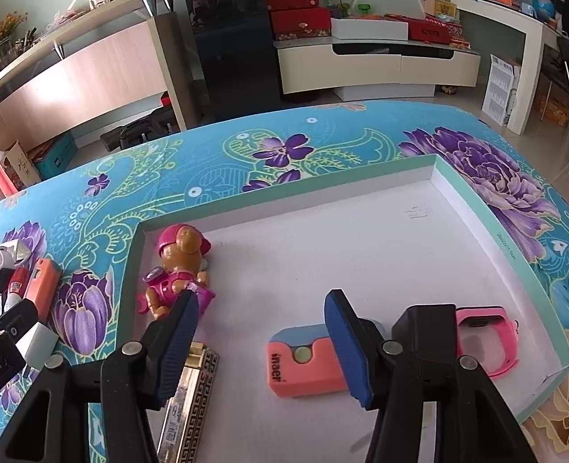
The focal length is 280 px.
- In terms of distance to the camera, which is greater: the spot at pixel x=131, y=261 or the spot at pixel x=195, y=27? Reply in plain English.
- When the spot at pixel x=131, y=261 and the spot at pixel x=195, y=27 are compared by camera distance, the farther is the spot at pixel x=195, y=27.
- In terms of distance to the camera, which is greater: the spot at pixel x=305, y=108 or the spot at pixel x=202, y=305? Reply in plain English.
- When the spot at pixel x=305, y=108 and the spot at pixel x=202, y=305 are compared by camera distance, the farther is the spot at pixel x=305, y=108.
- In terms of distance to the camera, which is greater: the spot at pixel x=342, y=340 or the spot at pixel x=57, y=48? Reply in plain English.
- When the spot at pixel x=342, y=340 and the spot at pixel x=57, y=48 are compared by camera distance, the farther is the spot at pixel x=57, y=48.
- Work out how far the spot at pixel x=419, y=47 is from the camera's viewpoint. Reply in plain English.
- Looking through the camera, the spot at pixel x=419, y=47 is about 107.7 centimetres away.
